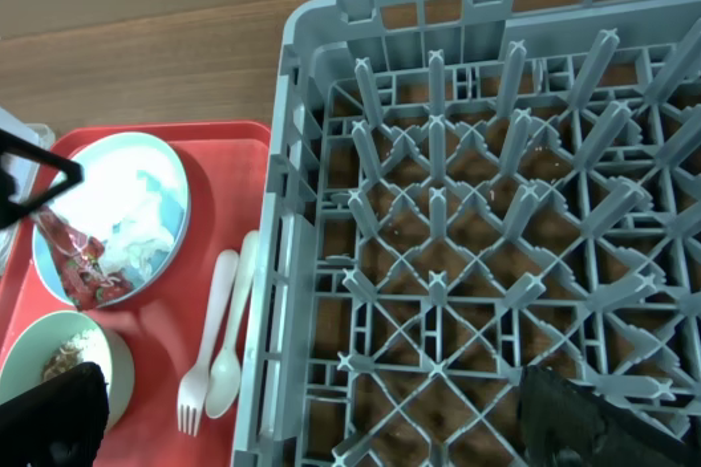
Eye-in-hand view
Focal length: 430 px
Test item: indicate whether the red wrapper is located left or right of the gripper.
left
Work out how far the red wrapper is from the camera's viewpoint. Answer in m. Round it.
roughly 0.39 m
